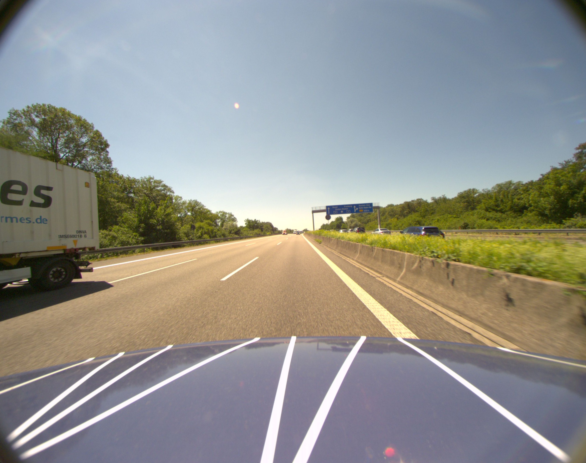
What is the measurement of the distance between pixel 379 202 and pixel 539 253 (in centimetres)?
6001

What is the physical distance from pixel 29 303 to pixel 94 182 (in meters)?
4.19

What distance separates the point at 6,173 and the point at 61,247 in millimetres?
2219

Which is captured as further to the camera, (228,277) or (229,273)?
(229,273)

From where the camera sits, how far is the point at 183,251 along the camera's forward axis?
19464mm

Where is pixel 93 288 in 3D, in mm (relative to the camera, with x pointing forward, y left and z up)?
(6715, 6531, -1783)

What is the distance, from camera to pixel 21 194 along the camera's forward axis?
211 inches

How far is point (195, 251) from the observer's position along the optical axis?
19777 millimetres

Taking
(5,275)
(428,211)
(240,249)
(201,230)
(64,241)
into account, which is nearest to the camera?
(5,275)

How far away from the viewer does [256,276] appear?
7.75 meters

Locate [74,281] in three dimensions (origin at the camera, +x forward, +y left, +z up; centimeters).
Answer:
(659, 703, -151)

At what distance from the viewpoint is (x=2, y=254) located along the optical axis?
4.97m

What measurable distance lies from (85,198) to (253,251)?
1152 centimetres

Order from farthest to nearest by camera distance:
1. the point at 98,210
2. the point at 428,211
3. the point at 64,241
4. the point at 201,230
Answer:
the point at 428,211 → the point at 201,230 → the point at 98,210 → the point at 64,241

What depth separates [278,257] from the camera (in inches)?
512

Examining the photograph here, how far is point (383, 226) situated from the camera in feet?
213

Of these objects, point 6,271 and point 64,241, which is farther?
point 64,241

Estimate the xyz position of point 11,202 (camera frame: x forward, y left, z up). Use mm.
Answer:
(5183, 7126, 787)

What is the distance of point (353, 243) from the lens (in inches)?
445

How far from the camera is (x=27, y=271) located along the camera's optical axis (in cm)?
582

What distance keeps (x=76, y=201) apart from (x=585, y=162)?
77.9 metres

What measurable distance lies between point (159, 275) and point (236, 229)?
50322 millimetres

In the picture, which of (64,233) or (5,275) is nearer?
(5,275)
